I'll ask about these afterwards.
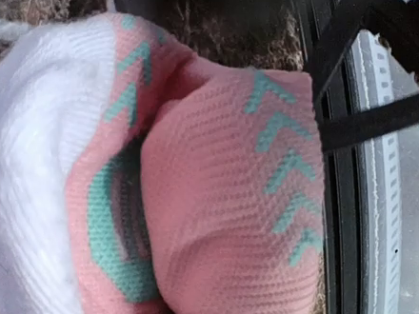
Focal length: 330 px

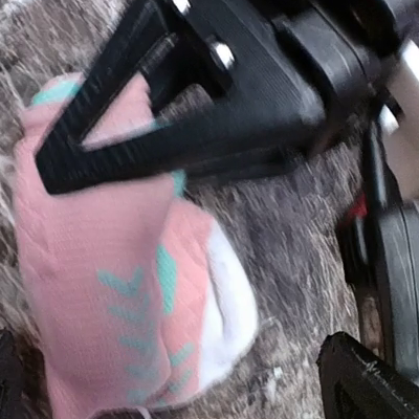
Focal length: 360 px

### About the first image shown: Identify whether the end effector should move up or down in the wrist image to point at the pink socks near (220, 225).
up

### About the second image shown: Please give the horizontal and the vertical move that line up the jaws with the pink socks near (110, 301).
0.7 inches to the left, 0.7 inches up

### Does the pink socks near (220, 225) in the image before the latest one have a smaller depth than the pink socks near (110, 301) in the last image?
yes

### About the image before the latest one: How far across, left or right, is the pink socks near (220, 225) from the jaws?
0.2 inches to the left

